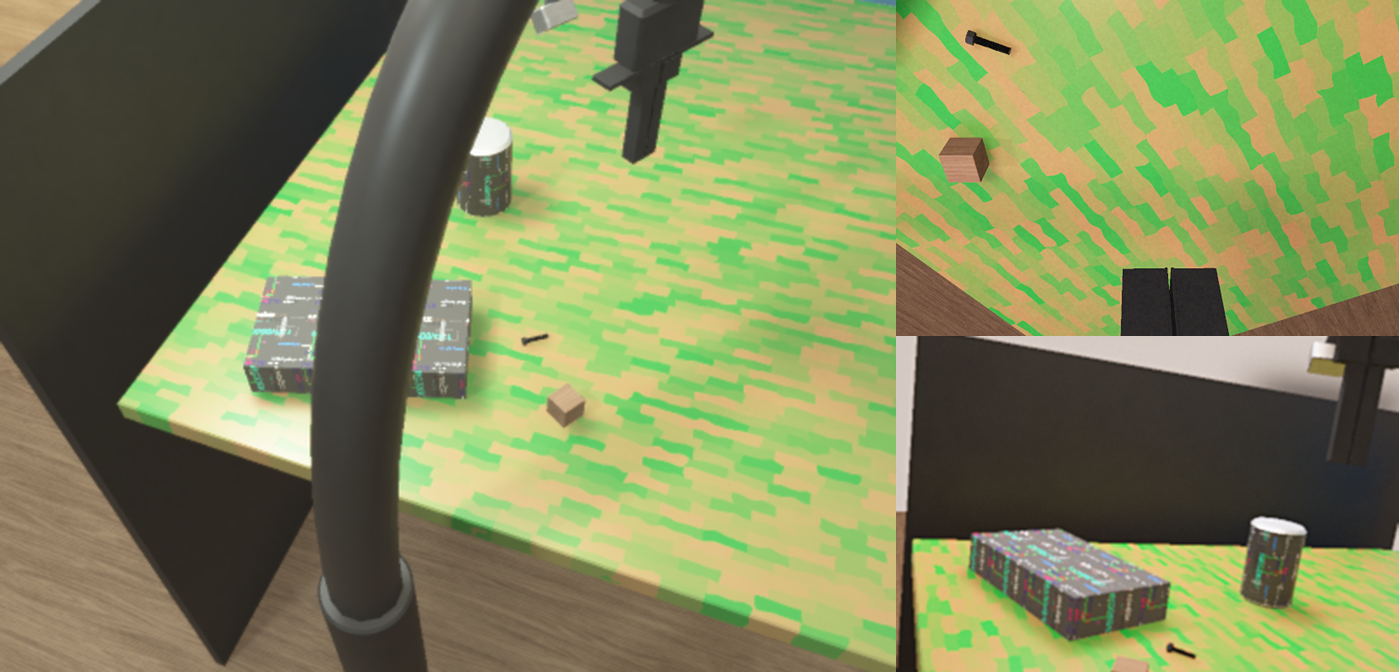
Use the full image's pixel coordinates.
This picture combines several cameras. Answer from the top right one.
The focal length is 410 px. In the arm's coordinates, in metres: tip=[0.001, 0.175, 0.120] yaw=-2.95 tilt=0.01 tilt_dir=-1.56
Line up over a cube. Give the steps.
Cube: pixel (965, 159)
Where the gripper would land: (1149, 52)
Gap right in the image: about -0.153 m
Gap up in the image: about -0.076 m
Image right, in the arm's axes = (cos(yaw), sin(yaw)) = (cos(-2.95), sin(-2.95)) = (-0.982, -0.190)
Image up, in the arm's axes = (-sin(yaw), cos(yaw)) = (0.190, -0.982)
Move = gap right * image right + gap up * image up = -0.153 * (-0.982, -0.190) + (-0.076) * (0.190, -0.982) = (0.136, 0.104) m
New position = tip + move = (0.001, 0.175) + (0.136, 0.104) = (0.137, 0.279) m
Length of the move = sqrt(0.136^2 + 0.104^2) = 0.171 m
Lined up before the move (within 0.02 m)? 0.171 >= 0.02, so no
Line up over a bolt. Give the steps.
Bolt: pixel (986, 42)
Where the gripper would land: (1149, 52)
Gap right in the image: about -0.120 m
Gap up in the image: about 0.012 m
Image right, in the arm's axes = (cos(yaw), sin(yaw)) = (cos(-2.95), sin(-2.95)) = (-0.982, -0.190)
Image up, in the arm's axes = (-sin(yaw), cos(yaw)) = (0.190, -0.982)
Move = gap right * image right + gap up * image up = -0.120 * (-0.982, -0.190) + 0.012 * (0.190, -0.982) = (0.120, 0.011) m
New position = tip + move = (0.001, 0.175) + (0.120, 0.011) = (0.121, 0.186) m
Length of the move = sqrt(0.120^2 + 0.011^2) = 0.121 m
Lined up before the move (within 0.02 m)? 0.121 >= 0.02, so no
